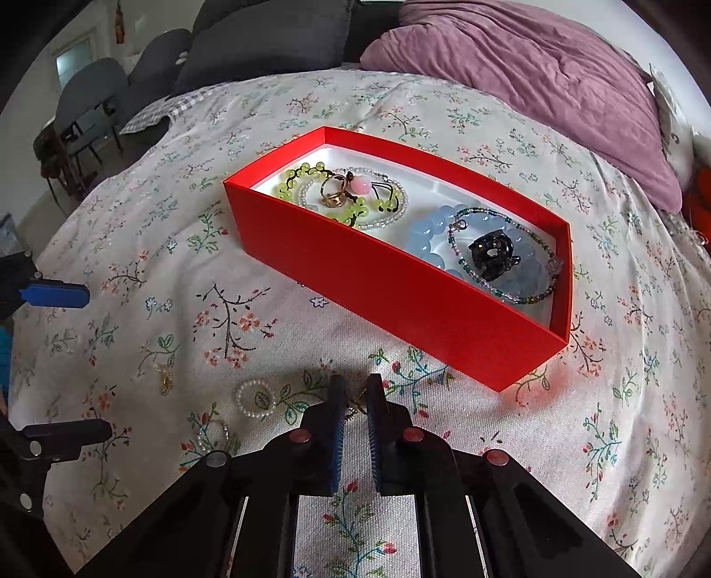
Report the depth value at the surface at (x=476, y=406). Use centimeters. 11.9
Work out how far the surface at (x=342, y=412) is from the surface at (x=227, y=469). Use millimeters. 45
